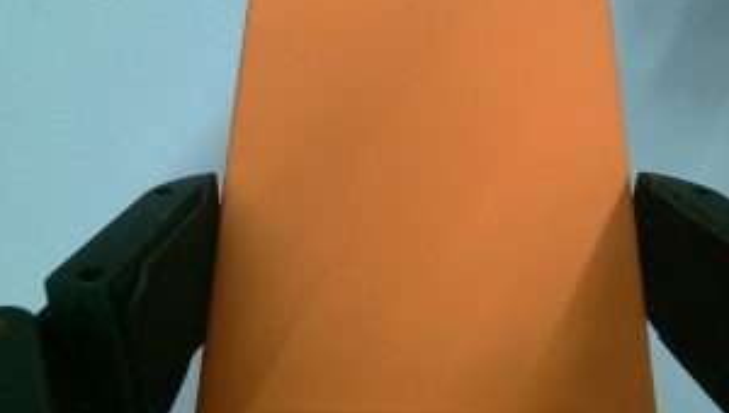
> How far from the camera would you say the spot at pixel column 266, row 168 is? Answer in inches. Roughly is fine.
4 in
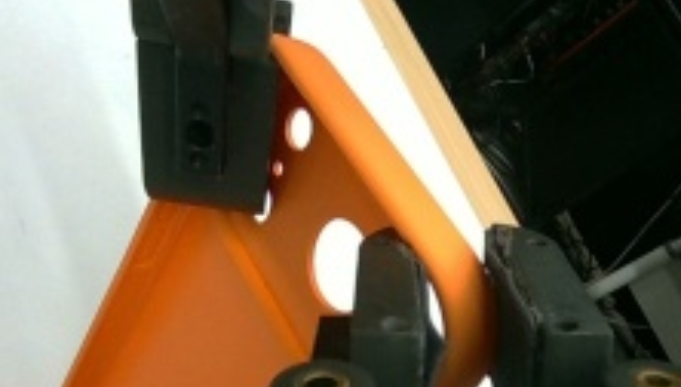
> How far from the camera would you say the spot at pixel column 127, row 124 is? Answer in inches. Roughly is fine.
12 in
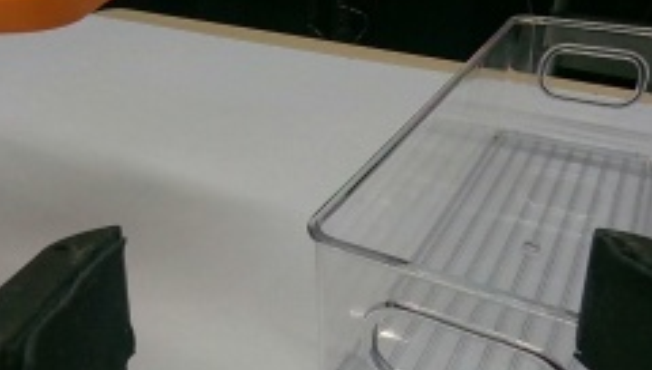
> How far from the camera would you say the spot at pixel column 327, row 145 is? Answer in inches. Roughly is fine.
15 in
